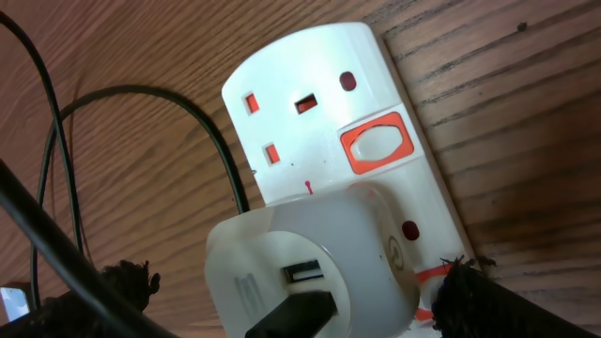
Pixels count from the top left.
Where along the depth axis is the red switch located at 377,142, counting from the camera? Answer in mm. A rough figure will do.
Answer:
103 millimeters
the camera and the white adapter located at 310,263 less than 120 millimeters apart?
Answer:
Yes
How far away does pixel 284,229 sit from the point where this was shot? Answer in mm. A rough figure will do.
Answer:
84 millimeters
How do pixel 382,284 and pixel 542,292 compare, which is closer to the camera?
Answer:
Pixel 382,284
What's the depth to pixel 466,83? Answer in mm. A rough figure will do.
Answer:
108 millimeters
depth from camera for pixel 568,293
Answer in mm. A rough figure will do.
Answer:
104 millimeters
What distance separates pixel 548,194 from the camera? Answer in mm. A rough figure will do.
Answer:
102 millimeters
